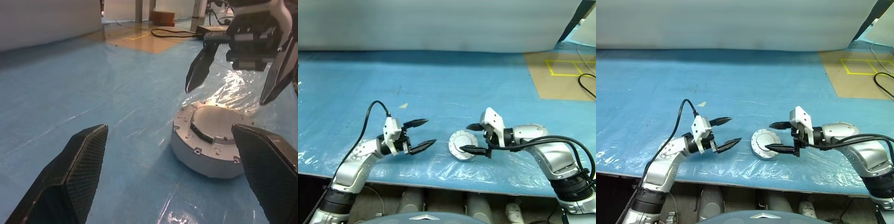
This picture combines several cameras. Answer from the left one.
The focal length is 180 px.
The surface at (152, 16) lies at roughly 98.8 cm from the camera.
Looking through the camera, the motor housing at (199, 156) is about 17.3 cm away.
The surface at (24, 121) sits 26.3 cm from the camera.
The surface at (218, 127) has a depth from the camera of 19.0 cm.
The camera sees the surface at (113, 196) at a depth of 17.3 cm.
